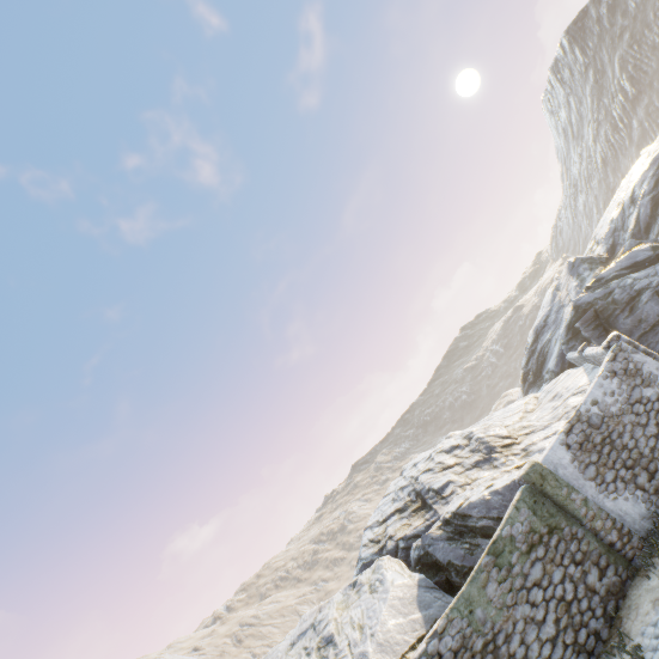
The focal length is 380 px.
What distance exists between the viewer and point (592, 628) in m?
8.34

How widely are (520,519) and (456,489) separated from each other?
287 inches

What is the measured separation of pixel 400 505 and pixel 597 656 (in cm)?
1210

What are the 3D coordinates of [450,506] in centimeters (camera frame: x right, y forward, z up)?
(471, 1435, -688)

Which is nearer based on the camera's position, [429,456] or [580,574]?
[580,574]

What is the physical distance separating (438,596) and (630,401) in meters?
8.56

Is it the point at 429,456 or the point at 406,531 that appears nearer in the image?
the point at 406,531

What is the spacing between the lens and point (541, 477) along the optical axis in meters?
10.1

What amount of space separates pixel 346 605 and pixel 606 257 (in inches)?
1202

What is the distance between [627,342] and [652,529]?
19.4 feet

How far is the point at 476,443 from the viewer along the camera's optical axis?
19.5 meters

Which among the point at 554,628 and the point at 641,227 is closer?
the point at 554,628

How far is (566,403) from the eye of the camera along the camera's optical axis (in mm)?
17288

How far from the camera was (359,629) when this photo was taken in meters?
11.0

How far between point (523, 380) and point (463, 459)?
17029 millimetres

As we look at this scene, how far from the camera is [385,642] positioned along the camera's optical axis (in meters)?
10.2

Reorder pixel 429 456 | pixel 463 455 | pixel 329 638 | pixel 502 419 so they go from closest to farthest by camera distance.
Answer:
pixel 329 638
pixel 463 455
pixel 429 456
pixel 502 419

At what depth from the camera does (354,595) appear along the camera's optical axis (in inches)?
520

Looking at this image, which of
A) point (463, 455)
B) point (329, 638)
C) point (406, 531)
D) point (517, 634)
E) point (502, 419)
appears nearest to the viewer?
point (517, 634)

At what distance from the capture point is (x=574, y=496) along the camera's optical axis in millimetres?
9750

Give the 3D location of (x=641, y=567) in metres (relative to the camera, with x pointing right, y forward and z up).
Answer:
(7.67, 8.82, -5.85)

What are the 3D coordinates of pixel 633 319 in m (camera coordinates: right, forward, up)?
(16.03, 19.41, 0.46)

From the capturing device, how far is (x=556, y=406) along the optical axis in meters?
18.2
